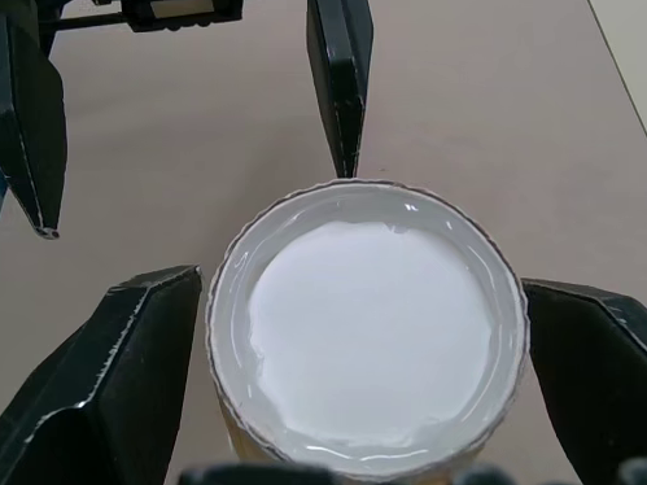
Pick the nearer of pixel (60, 167) and pixel (446, 243). Pixel (446, 243).
Which is the far one, pixel (224, 352) or pixel (355, 100)? Pixel (355, 100).
does the camera sit more than 200 mm from the top cup at (367, 324)
(Y/N) N.
In this picture, how far from the camera is pixel (291, 363)? ~83 mm.
So how far away from us is pixel (16, 130) in this picture? ~111 mm.
